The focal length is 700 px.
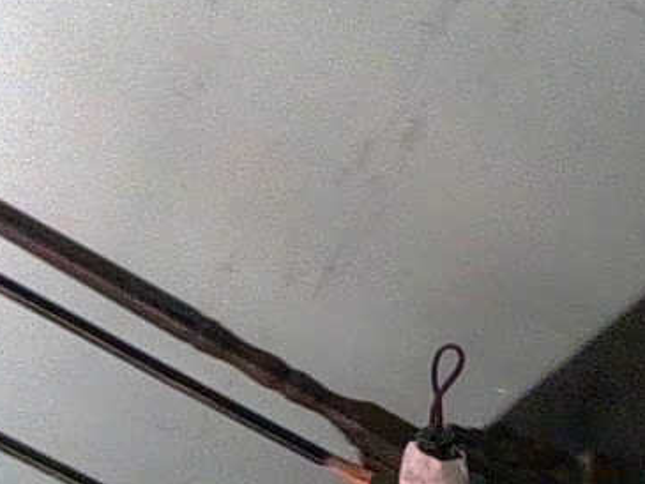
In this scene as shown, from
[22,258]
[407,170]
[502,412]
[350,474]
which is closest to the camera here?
[350,474]

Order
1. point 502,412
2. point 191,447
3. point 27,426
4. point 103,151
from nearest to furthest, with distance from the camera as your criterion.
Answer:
point 103,151 → point 502,412 → point 191,447 → point 27,426

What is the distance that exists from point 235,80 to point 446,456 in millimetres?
283

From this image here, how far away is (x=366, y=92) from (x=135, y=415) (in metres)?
0.39

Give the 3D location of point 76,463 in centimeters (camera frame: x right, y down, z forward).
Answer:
(-24.0, 21.9, 70.2)

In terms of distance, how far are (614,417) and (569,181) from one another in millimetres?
128

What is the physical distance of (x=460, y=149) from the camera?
14.59 inches

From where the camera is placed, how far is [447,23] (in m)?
0.33

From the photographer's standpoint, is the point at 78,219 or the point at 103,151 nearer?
the point at 103,151

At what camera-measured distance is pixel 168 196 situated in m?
0.45

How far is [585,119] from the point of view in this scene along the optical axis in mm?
339

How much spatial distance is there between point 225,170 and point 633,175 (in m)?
0.23

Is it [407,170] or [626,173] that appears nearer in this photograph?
[626,173]

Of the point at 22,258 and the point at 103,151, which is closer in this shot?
the point at 103,151

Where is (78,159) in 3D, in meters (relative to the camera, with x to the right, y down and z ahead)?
(-0.151, -0.051, 0.454)

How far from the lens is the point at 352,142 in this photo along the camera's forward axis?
1.273 feet

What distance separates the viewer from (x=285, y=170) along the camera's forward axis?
41.3cm

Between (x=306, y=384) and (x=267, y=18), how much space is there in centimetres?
19.0

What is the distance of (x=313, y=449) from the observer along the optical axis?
27.8cm

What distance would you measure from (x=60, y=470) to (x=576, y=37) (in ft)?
1.06

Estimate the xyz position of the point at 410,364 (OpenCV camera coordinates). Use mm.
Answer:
(63, 87, 485)

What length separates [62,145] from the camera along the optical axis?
45.0 cm

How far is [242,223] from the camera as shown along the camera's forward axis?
44.8 cm
